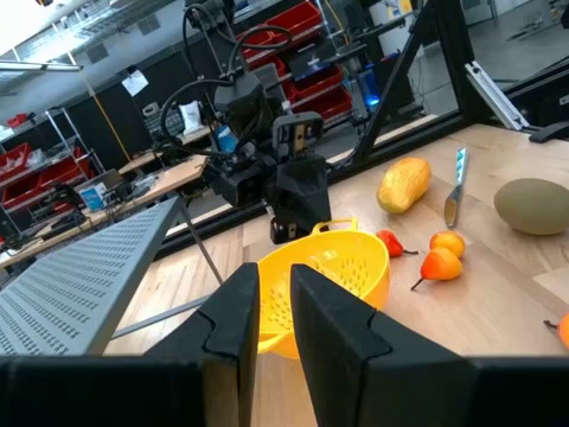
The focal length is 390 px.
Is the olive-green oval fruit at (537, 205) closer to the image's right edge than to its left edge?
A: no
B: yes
B
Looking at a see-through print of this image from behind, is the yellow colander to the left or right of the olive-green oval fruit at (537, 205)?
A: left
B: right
B
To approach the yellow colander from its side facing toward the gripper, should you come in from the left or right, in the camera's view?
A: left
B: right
A
